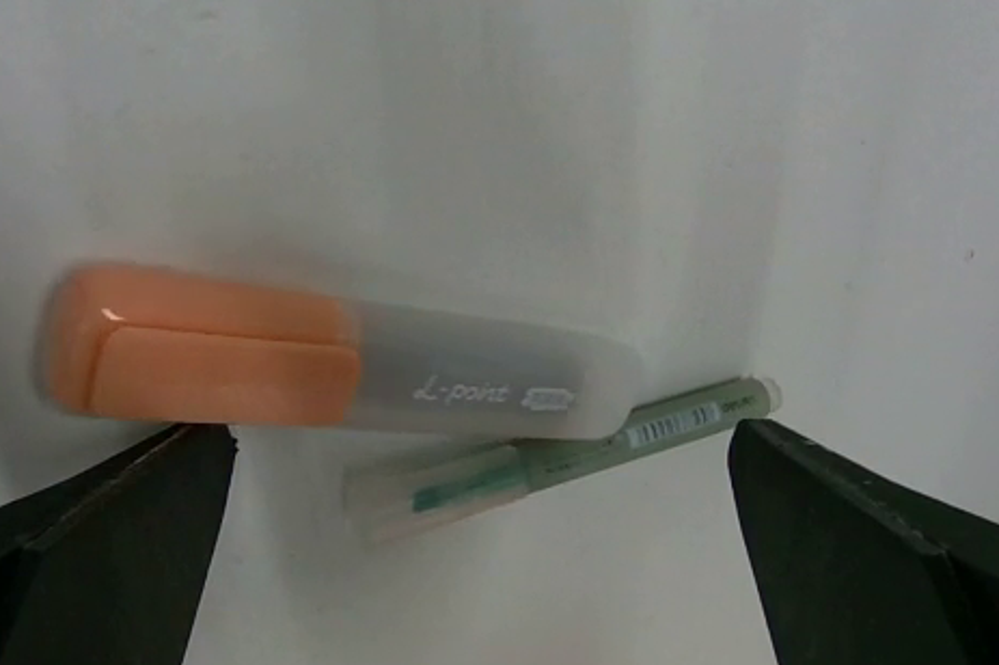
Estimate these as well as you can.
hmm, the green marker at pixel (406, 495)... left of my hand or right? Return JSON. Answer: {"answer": "left"}
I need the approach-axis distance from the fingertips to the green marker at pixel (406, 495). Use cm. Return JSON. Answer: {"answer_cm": 0.7}
